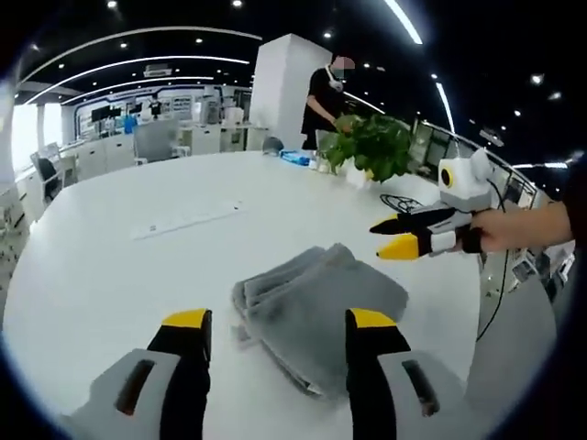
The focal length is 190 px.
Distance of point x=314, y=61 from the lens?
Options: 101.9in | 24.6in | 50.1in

101.9in

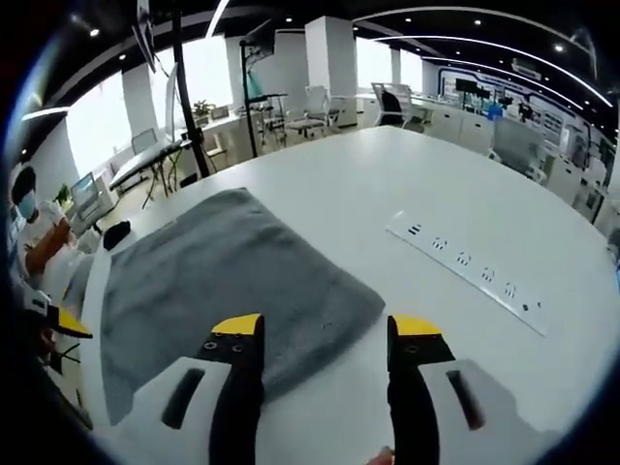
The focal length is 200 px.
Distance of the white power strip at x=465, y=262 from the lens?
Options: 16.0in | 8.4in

8.4in

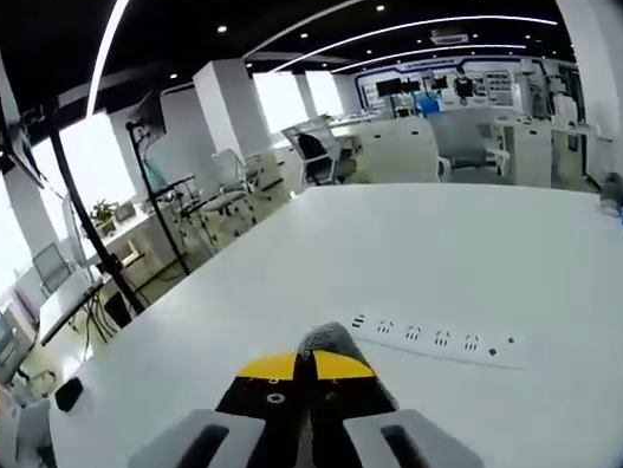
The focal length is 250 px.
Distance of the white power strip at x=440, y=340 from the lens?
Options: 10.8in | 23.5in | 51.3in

10.8in

